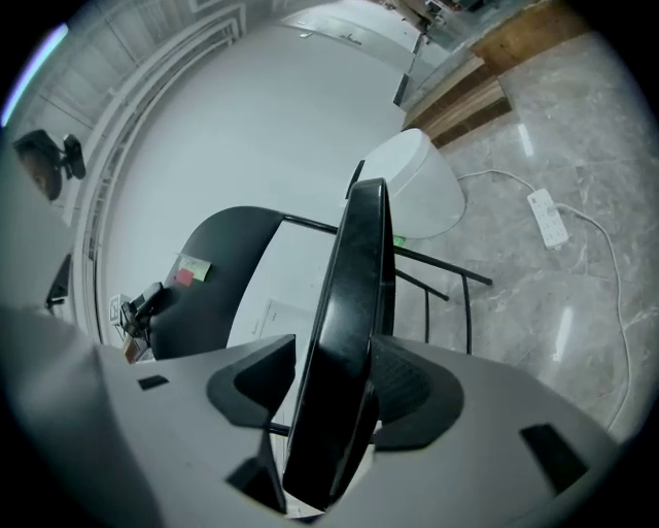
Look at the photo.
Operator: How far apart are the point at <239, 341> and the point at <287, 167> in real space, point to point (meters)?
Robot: 1.442 m.
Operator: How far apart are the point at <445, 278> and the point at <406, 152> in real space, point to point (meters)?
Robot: 0.591 m.
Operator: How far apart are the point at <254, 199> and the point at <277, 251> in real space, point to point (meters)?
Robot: 0.422 m.
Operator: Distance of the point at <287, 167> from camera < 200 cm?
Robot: Yes.
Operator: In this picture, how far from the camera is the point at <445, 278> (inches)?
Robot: 25.5 in.
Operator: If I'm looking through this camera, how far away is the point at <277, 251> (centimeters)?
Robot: 111.2 cm.
